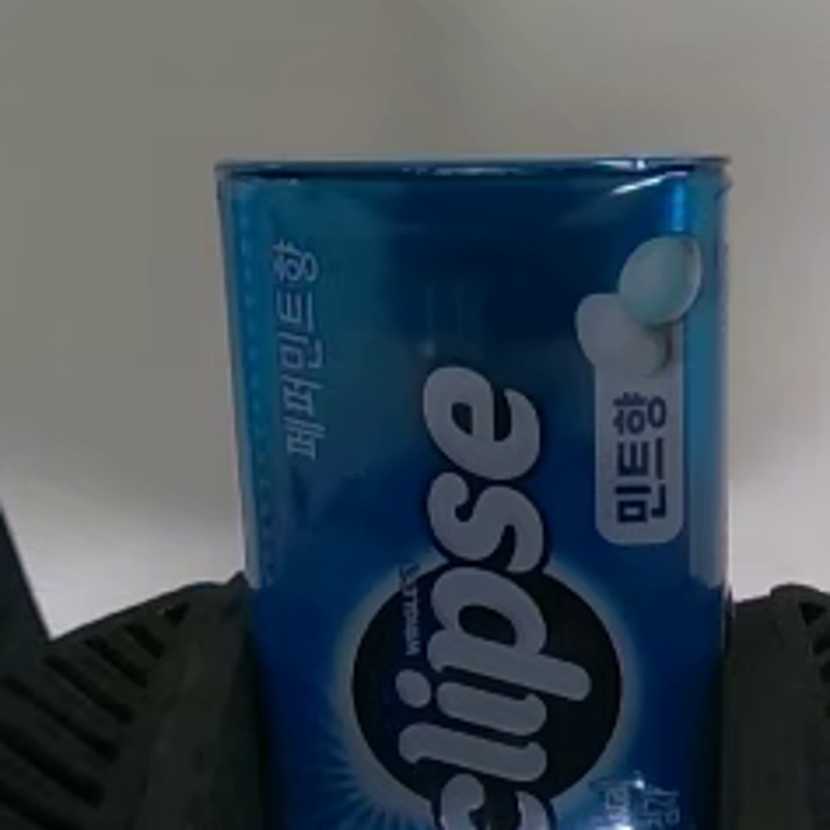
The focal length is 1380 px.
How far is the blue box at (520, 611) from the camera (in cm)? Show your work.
Real size: about 3.7 cm
Opposite edges: (253, 616), (722, 608)
Size in pixels = sqrt((722 - 253)^2 + (616 - 608)^2) = 469 px
Distance = focal length * real size / size in pixels = 1380 * 3.7 / 469 = 10.9 cm
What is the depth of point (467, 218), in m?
0.098
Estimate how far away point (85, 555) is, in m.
0.161
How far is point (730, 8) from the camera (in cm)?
15.6
